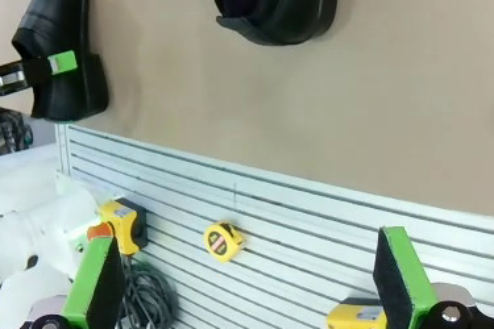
What does the yellow tape measure near 221,240 measure across in cm?
5.7

From this vantage point, how far off is the yellow tape measure near 221,240 in cm?
70.2

